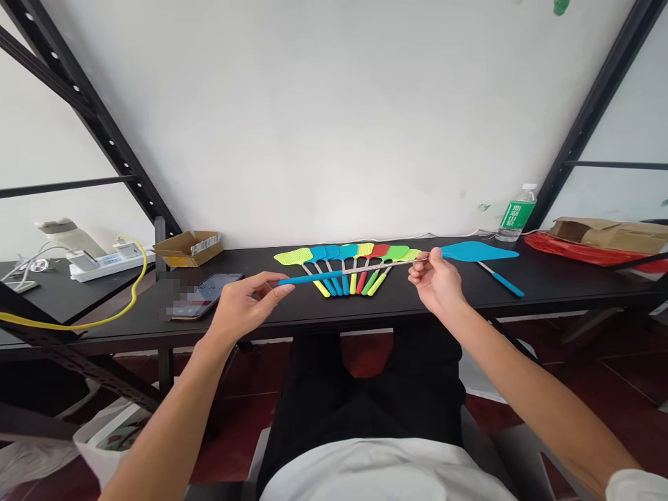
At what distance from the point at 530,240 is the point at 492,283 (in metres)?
0.33

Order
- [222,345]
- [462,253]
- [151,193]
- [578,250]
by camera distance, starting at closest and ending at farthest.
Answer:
[222,345]
[462,253]
[578,250]
[151,193]

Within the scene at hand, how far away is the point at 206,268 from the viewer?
640 mm

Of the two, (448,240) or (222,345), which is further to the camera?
(448,240)

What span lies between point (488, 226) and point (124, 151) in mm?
1040

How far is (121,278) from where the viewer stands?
61.4 cm

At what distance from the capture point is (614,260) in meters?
0.46

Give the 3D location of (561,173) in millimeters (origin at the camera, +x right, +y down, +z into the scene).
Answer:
(661, -295, 575)

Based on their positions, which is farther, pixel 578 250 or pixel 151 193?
pixel 151 193

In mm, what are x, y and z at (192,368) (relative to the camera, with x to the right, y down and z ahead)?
(-158, 178, 272)

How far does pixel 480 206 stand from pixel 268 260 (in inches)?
27.83

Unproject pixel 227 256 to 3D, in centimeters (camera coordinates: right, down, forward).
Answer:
(-30.9, 2.5, 69.4)

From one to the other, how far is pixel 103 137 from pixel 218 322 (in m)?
0.64

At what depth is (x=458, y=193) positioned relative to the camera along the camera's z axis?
0.67m

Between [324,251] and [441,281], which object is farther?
[324,251]

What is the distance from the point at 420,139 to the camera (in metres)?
0.58

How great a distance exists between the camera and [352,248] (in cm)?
67.2

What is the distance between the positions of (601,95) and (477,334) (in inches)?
30.31

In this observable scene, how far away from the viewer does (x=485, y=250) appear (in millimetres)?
337

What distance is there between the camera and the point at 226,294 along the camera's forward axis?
29.8 cm

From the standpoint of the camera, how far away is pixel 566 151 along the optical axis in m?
0.54

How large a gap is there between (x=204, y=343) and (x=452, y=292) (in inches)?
13.04

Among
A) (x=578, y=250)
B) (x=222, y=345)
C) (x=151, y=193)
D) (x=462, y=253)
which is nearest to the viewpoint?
(x=222, y=345)
